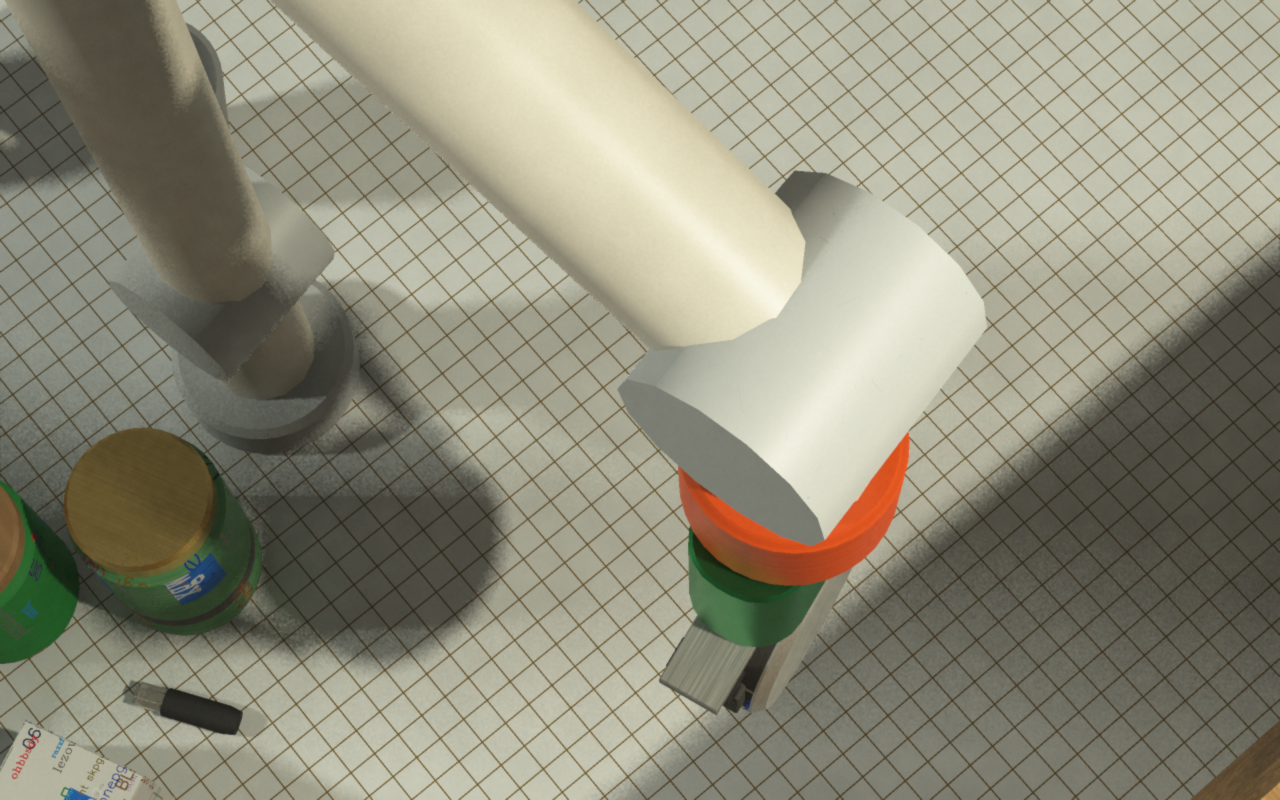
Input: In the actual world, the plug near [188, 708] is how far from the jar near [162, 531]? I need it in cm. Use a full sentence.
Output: Taking depth into account, the plug near [188, 708] and the jar near [162, 531] are 13.7 centimetres apart.
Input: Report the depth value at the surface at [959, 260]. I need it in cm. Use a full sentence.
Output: From where the picture was taken, the surface at [959, 260] is about 127.3 centimetres away.
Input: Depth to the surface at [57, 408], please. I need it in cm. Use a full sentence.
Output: Relative to the camera, the surface at [57, 408] sits at a depth of 125.0 centimetres.
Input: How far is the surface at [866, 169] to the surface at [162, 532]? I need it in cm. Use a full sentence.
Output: Taking depth into account, the surface at [866, 169] and the surface at [162, 532] are 43.1 centimetres apart.
